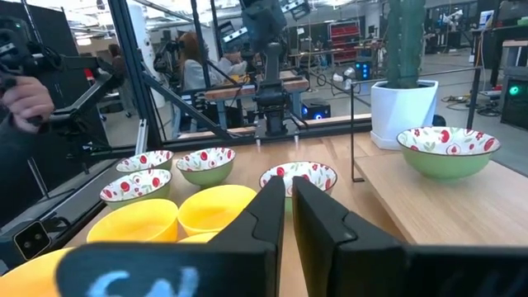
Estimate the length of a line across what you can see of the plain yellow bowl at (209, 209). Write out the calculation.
Actual size: about 12.2 cm
Edge pixels: (183, 225), (253, 190)
Size in pixels = sqrt((253 - 183)^2 + (225 - 190)^2) = 78 px
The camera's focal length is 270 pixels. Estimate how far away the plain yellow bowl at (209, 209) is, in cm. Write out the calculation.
Distance = focal length * actual size / size in pixels = 270 * 12.2 / 78 = 42.2 cm
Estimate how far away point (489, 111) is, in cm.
325.1
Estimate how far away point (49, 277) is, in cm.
33.4
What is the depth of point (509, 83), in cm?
289.3
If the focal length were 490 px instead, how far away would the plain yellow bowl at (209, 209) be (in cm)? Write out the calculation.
Distance = focal length * actual size / size in pixels = 490 * 12.2 / 78 = 76.6 cm
